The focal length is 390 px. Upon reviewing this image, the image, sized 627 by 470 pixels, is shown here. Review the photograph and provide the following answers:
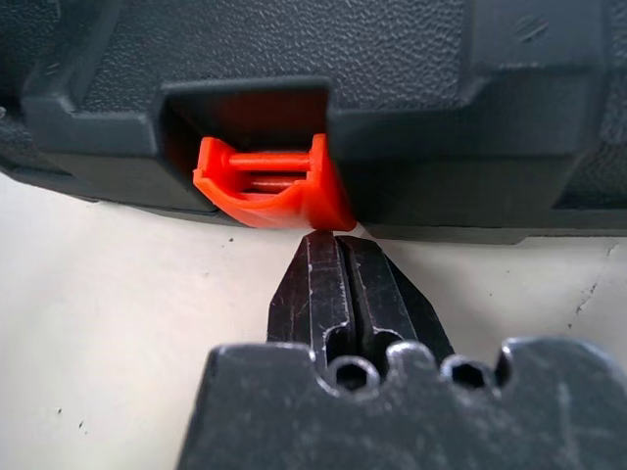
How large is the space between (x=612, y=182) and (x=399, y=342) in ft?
0.15

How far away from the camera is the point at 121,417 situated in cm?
11.8

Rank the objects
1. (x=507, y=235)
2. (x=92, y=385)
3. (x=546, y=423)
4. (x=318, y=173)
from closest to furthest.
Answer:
(x=546, y=423), (x=318, y=173), (x=507, y=235), (x=92, y=385)

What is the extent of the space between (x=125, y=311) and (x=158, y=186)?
6.4cm

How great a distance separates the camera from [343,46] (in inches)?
2.43

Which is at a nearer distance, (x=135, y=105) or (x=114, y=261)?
(x=135, y=105)

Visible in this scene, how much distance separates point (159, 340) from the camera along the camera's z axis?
0.12 metres

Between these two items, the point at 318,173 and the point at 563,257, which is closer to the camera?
the point at 318,173

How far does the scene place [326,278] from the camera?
70mm

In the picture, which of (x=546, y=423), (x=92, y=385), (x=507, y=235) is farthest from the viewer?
(x=92, y=385)

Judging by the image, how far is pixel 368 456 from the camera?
0.137 feet

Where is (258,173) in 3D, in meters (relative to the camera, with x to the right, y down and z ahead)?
(-0.010, -0.012, 0.076)

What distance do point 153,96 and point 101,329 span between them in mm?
92

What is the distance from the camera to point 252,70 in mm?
65

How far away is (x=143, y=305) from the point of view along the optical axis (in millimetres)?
127

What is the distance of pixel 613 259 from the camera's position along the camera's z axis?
0.09m

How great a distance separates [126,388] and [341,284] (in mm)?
90

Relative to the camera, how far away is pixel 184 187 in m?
0.08

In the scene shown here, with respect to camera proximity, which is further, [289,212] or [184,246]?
[184,246]

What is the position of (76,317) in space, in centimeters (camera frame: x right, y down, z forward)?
(-8.0, 2.9, 13.3)

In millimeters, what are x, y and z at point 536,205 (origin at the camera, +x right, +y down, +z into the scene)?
(41, -5, 70)

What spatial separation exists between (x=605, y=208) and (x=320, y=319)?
5.5 centimetres

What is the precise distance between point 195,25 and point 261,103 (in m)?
0.02
